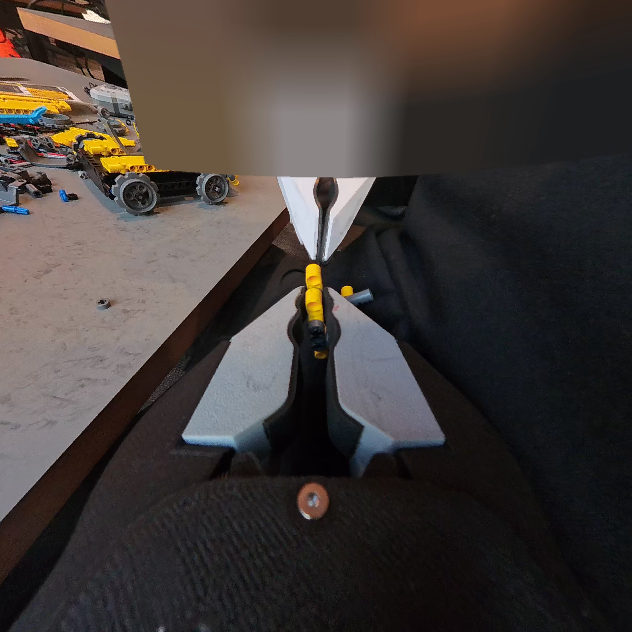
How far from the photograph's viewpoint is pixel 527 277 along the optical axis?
4.72 inches

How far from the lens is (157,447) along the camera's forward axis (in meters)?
0.062

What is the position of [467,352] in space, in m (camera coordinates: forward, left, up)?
(0.128, -0.073, -0.018)

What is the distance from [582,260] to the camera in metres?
0.104

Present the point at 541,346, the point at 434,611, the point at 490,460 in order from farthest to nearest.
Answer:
the point at 541,346, the point at 490,460, the point at 434,611

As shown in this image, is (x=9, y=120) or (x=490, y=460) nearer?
(x=490, y=460)

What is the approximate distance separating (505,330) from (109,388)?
205 mm

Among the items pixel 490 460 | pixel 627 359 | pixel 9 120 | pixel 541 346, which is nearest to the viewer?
pixel 490 460

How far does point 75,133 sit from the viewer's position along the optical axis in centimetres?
36.5

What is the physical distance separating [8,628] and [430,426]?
199 mm

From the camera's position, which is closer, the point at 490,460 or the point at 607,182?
the point at 490,460

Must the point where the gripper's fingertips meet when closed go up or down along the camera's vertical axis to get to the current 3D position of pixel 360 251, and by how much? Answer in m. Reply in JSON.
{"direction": "up", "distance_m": 0.034}

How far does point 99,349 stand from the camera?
163 millimetres

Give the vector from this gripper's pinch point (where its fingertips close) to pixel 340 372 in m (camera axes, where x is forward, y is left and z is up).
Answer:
(-0.070, -0.008, -0.033)

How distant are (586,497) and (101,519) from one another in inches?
5.33

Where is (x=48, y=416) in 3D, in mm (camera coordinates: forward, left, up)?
(132, 133, -50)

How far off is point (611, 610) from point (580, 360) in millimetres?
70

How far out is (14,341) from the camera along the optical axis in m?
0.155

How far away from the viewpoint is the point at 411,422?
68 mm

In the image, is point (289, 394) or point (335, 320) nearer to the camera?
point (289, 394)

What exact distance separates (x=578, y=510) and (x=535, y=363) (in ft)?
0.160

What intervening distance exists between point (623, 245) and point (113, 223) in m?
0.347

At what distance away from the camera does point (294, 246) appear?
430 mm

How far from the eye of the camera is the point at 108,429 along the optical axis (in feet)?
0.484

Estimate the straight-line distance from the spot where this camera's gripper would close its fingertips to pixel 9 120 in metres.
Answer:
0.511

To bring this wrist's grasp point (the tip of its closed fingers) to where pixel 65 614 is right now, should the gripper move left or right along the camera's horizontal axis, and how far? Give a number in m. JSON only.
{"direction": "left", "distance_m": 0.036}

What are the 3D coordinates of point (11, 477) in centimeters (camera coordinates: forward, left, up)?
(11.3, 13.0, -6.9)
